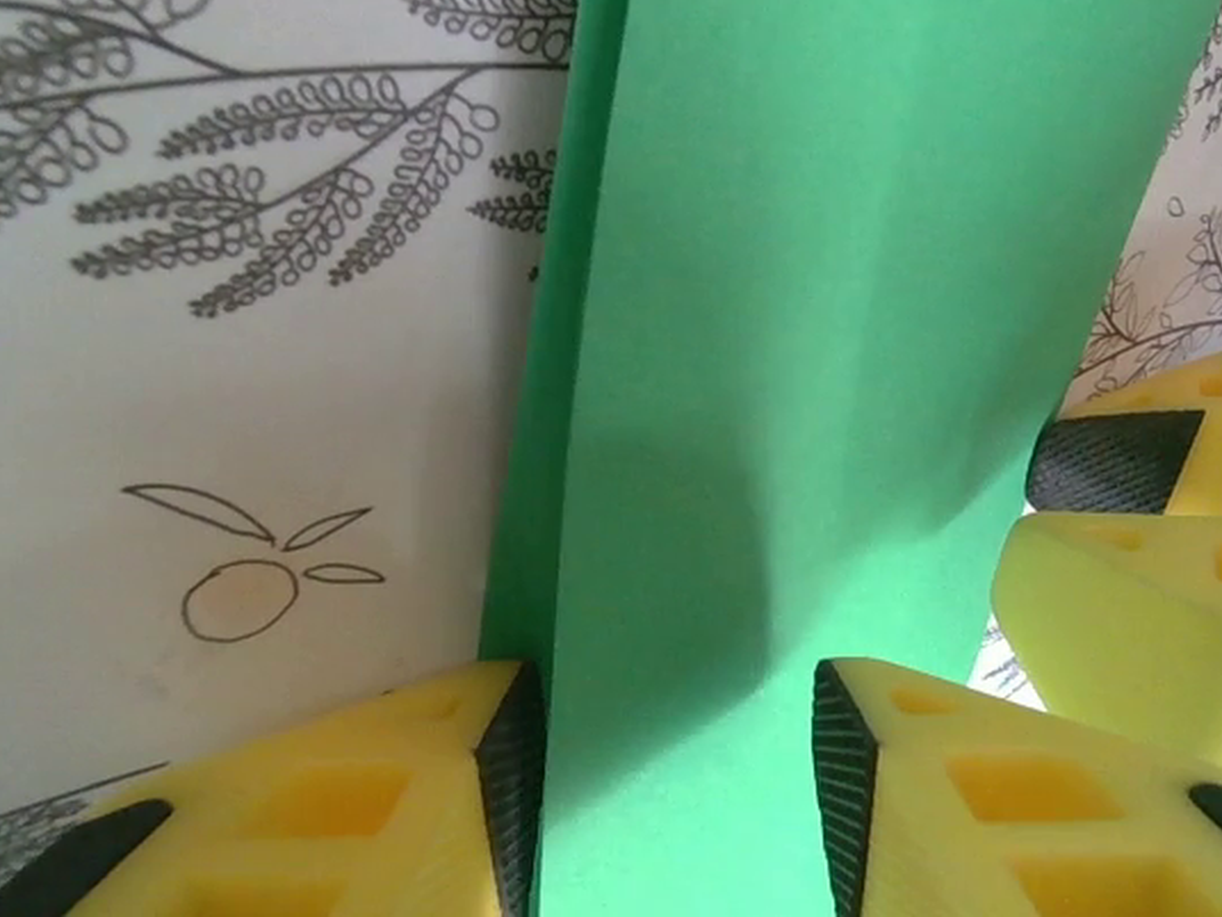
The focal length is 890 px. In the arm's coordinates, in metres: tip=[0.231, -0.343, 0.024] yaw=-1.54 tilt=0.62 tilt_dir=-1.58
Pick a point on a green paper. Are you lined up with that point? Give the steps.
Green paper: pixel (837, 231)
Spot straight below the gripper: (655, 670)
Gap right in the image ≈ 0.024 m
Gap up in the image ≈ 0.044 m
Image right, in the arm's axes = (cos(yaw), sin(yaw)) = (cos(-1.54), sin(-1.54)) = (0.031, -1.000)
Image up, in the arm's axes = (-sin(yaw), cos(yaw)) = (1.000, 0.031)
Move = gap right · image right + gap up · image up = 0.024 · (0.031, -1.000) + 0.044 · (1.000, 0.031) = (0.045, -0.023) m
Target = tip + move = (0.231, -0.343) + (0.045, -0.023) = (0.276, -0.366) m
Distance to move = √(0.045² + (-0.023)²) = 0.051 m
Lined up (within 0.02 m)? 0.051 ≥ 0.02, so no
